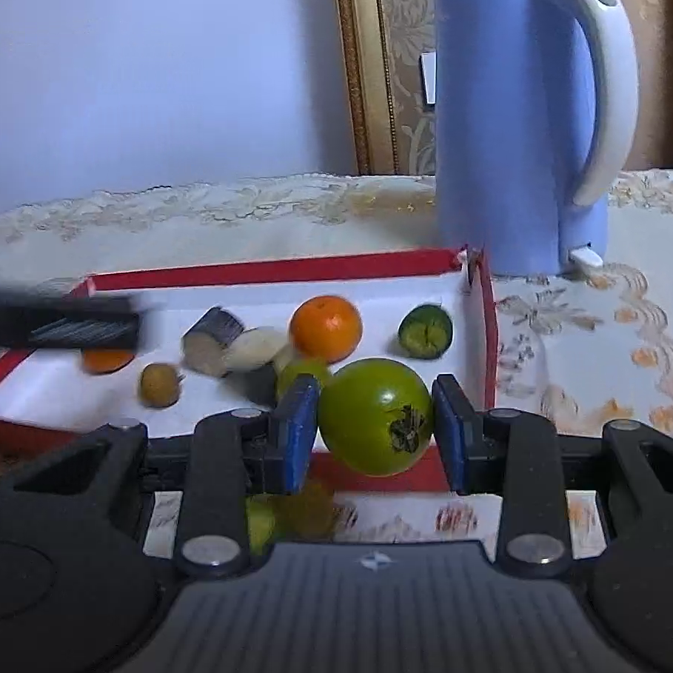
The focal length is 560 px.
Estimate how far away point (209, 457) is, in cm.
7.8
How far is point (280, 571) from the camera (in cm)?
5.3
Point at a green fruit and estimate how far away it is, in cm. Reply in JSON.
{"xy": [374, 408], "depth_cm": 12.9}
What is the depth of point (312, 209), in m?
0.624
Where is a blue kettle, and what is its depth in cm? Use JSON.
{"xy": [534, 50], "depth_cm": 36.1}
